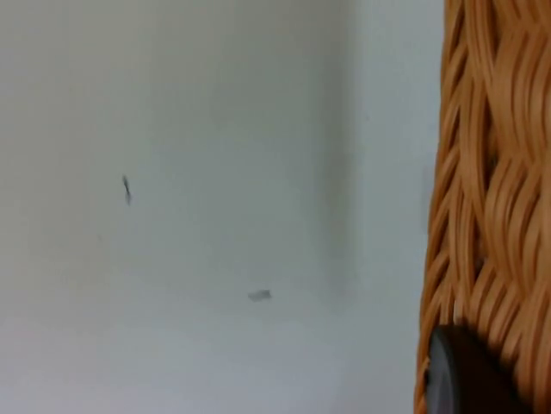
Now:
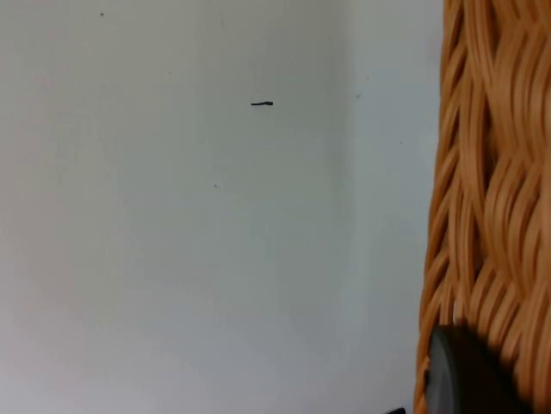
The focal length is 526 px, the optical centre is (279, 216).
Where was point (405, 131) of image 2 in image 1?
[394, 293]
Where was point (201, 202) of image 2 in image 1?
[190, 395]
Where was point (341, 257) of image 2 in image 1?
out of view
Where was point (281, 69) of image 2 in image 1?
[276, 252]
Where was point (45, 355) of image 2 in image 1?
out of view
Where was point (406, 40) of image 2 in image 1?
[397, 207]
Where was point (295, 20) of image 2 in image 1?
[291, 203]
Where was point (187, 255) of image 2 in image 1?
out of view
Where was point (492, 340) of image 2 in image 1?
on the gripper
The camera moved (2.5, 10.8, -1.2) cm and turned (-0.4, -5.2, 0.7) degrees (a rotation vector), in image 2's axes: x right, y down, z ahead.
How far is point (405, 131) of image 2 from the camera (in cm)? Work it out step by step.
Same point in image 1: (394, 293)
Lens distortion: small
With the camera's turn undone = (394, 293) rotated by (0.4, 5.2, -0.7) degrees = (446, 289)
Disparity in y = 289 - 131 = 158 px
Pixels from centre = 289 - 216 = 73 px
Depth = (focal length * move down - pixels from centre * move ahead) / disparity = (526 * 10.8 - 73 * (-1.2)) / 158 = (5680.8 - (-87.6)) / 158 = 5768.4 / 158 = 36.5 cm
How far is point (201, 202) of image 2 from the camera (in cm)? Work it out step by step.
Same point in image 1: (190, 395)
Lens distortion: small
With the camera's turn undone = (190, 395) rotated by (0.4, 5.2, -0.7) degrees = (241, 390)
Disparity in y = 390 - 202 = 188 px
Pixels from centre = 390 - 216 = 174 px
Depth = (focal length * move down - pixels from centre * move ahead) / disparity = (526 * 10.8 - 174 * (-1.2)) / 188 = (5680.8 - (-208.8)) / 188 = 5889.6 / 188 = 31.3 cm
